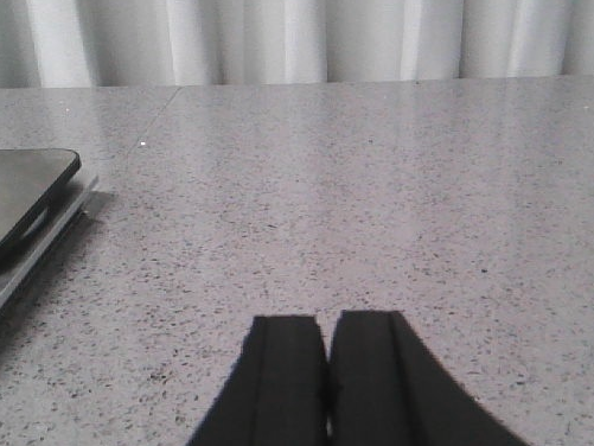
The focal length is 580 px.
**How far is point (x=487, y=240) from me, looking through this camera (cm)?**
33.2 cm

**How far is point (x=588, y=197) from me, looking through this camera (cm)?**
37.7 cm

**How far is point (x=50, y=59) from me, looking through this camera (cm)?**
67.5 cm

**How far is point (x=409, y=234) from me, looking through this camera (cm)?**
34.1 cm

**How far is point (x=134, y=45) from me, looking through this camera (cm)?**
67.8 cm

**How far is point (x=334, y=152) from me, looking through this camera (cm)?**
46.9 cm

